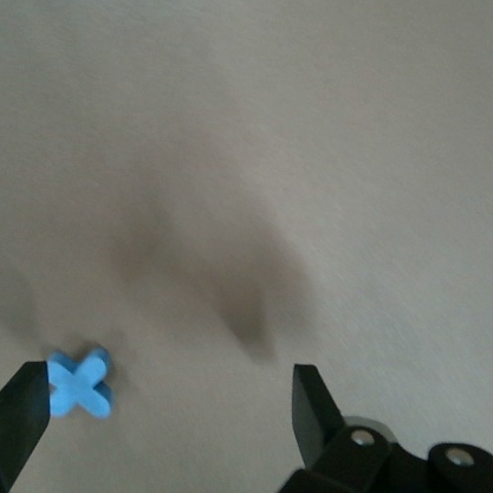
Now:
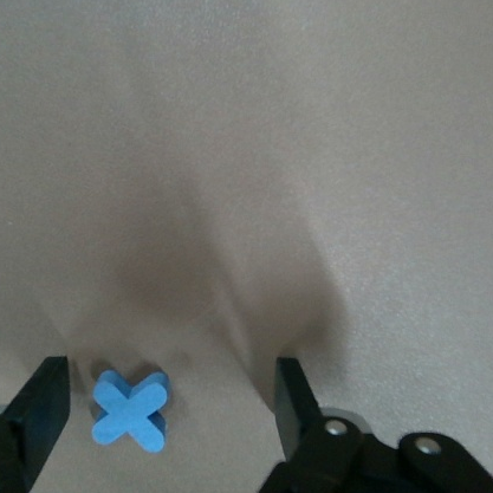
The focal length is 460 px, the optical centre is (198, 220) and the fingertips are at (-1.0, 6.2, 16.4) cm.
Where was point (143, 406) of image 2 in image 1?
[87, 378]
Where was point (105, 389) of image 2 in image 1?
[53, 368]
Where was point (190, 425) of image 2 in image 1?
[133, 390]
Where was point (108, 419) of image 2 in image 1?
[59, 393]
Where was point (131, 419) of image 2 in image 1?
[79, 391]
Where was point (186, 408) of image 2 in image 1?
[127, 376]
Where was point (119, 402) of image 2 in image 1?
[67, 378]
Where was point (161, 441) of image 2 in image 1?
[107, 407]
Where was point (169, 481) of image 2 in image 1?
[122, 442]
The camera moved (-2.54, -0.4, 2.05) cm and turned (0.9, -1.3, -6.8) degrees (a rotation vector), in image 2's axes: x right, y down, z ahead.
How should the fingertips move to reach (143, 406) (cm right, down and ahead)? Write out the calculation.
Match in image 1: (87, 378)
Lens distortion: small
With the camera's turn undone = (87, 378) rotated by (-0.9, 1.3, 6.8) degrees = (79, 372)
Parallax in x = 79 - 143 = -64 px
Pixels from centre = 79 - 198 = -119 px
Depth = (focal length * move right - pixels from centre * move ahead) / parallax = (460 * (-2.54) - (-119) * 2.05) / (-64) = (-1168.4 - (-243.95)) / (-64) = -924.45 / (-64) = 14.4 cm
Right of the camera = (x - centre x) * depth / focal length = (143 - 198) * 14.4 / 460 = -1.7 cm
Down from the camera = (y - centre y) * depth / focal length = (406 - 220) * 14.4 / 460 = 5.8 cm
Offset = (right, down, depth) - fingertips = (-1.7, 5.8, 14.4) - (-1.0, 6.2, 16.4) = (-0.7, -0.4, -2.0) cm
Would closing now pinch that exact spot? yes
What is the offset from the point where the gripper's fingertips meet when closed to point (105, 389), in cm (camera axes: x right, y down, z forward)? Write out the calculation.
Match in image 1: (53, 368)
Lens distortion: small
With the camera's turn undone = (53, 368) rotated by (-0.9, 1.3, 6.8) degrees = (47, 357)
Parallax in x = 47 - 105 = -58 px
Pixels from centre = 47 - 198 = -151 px
Depth = (focal length * move right - pixels from centre * move ahead) / parallax = (460 * (-2.54) - (-151) * 2.05) / (-58) = (-1168.4 - (-309.55)) / (-58) = -858.85 / (-58) = 14.8 cm
Right of the camera = (x - centre x) * depth / focal length = (105 - 198) * 14.8 / 460 = -3.0 cm
Down from the camera = (y - centre y) * depth / focal length = (389 - 220) * 14.8 / 460 = 5.4 cm
Offset = (right, down, depth) - fingertips = (-3.0, 5.4, 14.8) - (-1.0, 6.2, 16.4) = (-2.0, -0.8, -1.6) cm
Would closing now pinch that exact spot? yes
